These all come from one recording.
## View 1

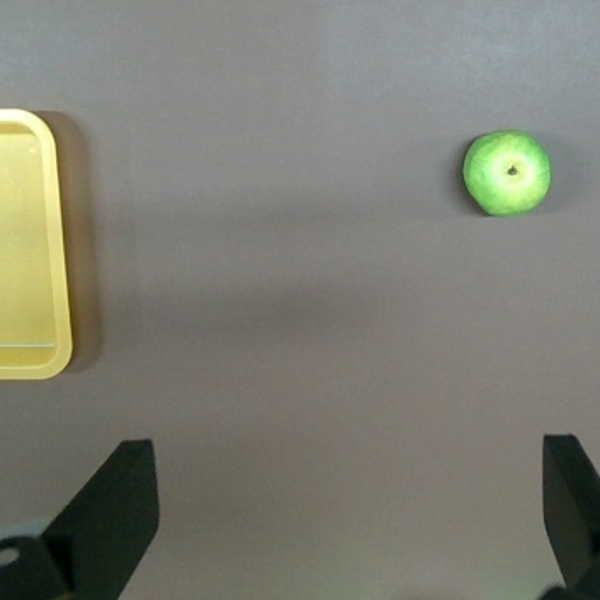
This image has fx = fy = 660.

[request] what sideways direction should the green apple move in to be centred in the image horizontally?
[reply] Left.
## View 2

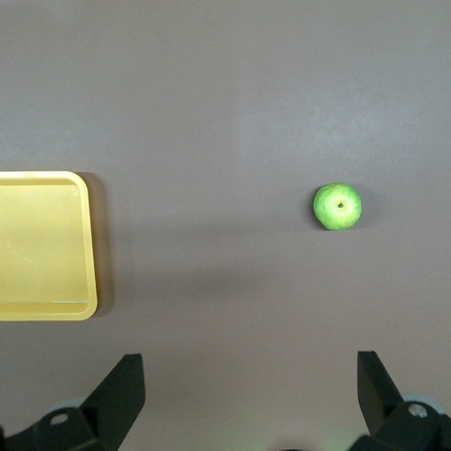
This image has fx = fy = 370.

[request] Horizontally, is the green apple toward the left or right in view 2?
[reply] Right.
